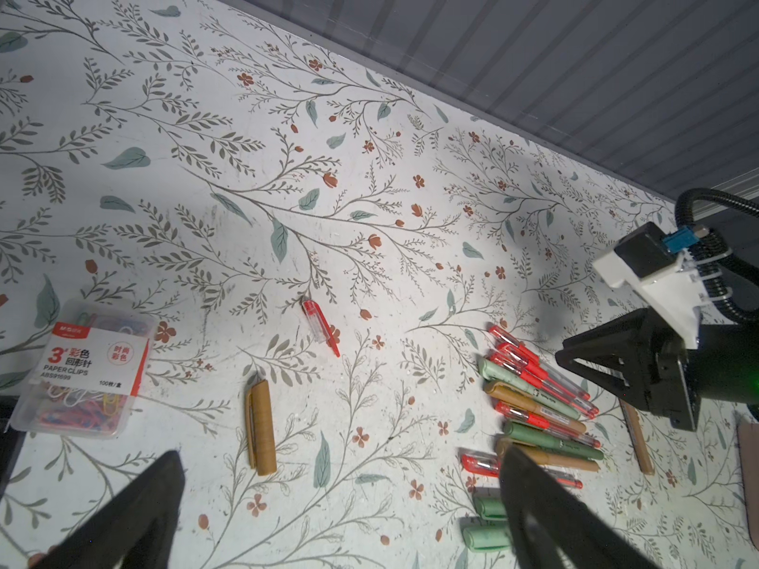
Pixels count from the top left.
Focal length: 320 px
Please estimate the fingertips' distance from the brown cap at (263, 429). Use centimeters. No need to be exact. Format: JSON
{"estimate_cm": 14}

